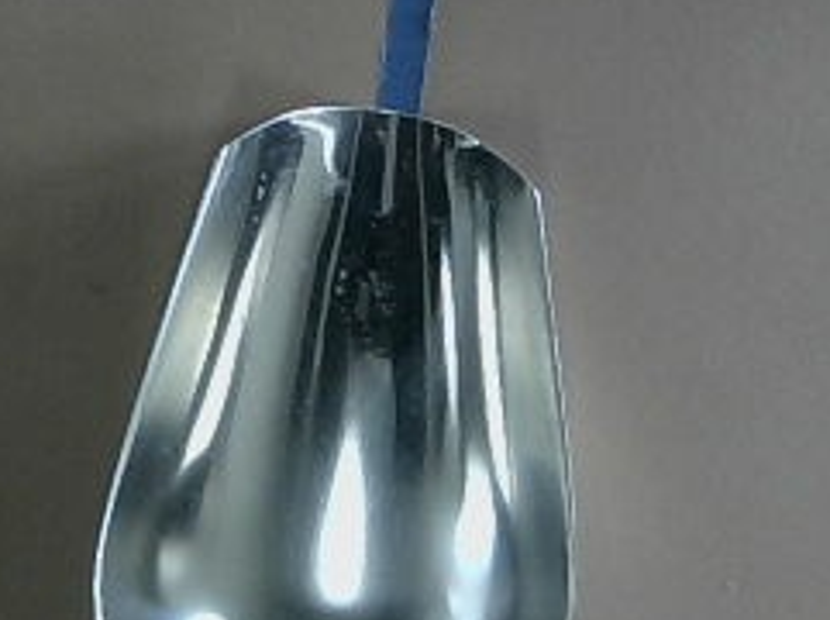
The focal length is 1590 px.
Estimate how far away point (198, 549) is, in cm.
33.0
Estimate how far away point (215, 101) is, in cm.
36.1
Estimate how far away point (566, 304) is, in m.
0.361
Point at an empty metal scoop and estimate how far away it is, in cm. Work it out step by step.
Position in the image: (342, 508)
Edges: (101, 537), (569, 537)
Size in the image = 569 - 101 = 468 px
Actual size: about 9.7 cm
Depth = focal length * actual size / size in the image = 1590 * 9.7 / 468 = 33.0 cm
